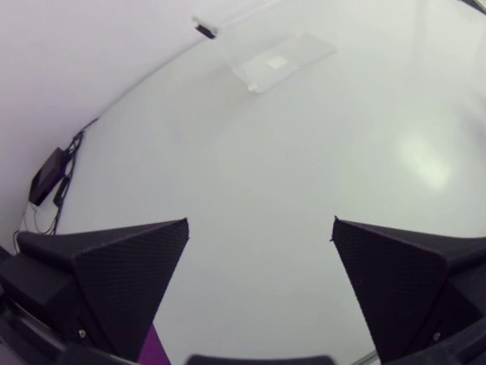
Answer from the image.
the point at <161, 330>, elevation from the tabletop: 0 centimetres
